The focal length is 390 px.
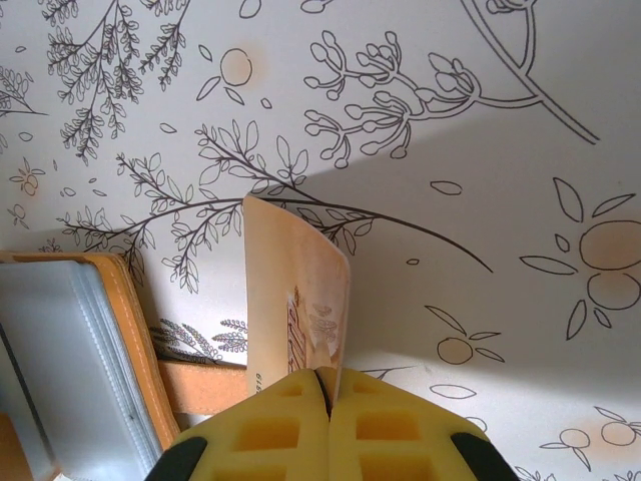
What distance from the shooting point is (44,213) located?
14.0 cm

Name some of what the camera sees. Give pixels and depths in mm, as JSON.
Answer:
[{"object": "yellowish credit card", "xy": [295, 291], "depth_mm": 98}, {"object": "holder", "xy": [135, 341], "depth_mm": 125}]

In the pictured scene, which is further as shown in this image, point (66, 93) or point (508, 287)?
point (66, 93)

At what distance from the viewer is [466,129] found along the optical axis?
83mm

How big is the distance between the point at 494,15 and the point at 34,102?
13.6 cm

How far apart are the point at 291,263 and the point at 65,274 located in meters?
0.076

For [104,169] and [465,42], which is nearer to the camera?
[465,42]

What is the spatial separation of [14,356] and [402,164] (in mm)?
160

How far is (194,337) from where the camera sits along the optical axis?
13.1cm

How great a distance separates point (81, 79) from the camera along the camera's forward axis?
0.379ft

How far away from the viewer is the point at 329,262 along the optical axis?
8.7 cm

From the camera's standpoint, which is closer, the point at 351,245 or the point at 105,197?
the point at 351,245

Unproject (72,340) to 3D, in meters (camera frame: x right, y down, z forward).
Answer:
(-0.084, 0.034, 0.130)

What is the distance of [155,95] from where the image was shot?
0.353 feet

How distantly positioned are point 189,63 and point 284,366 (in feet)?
0.278

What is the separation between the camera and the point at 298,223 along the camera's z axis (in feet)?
0.312

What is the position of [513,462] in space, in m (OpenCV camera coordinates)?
(0.050, 0.059, 0.103)

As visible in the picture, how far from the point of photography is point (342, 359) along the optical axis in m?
0.084
